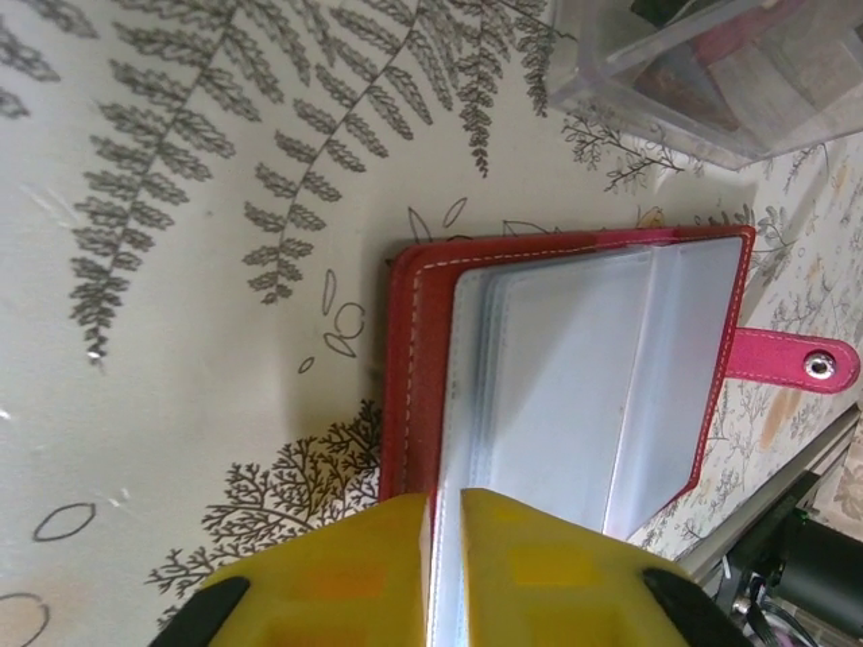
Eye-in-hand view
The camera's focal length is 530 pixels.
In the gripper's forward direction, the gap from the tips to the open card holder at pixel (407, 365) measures 0.007 m.
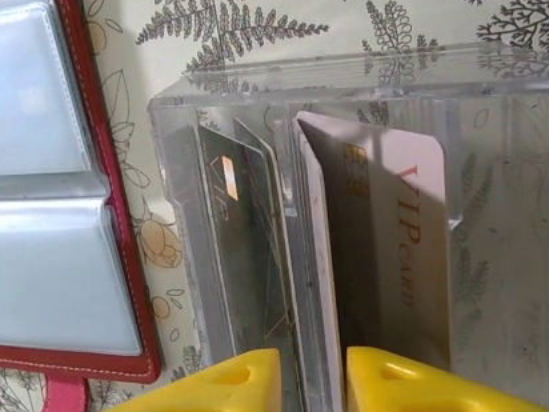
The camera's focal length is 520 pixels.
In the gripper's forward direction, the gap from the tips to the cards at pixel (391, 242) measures 0.013 m.
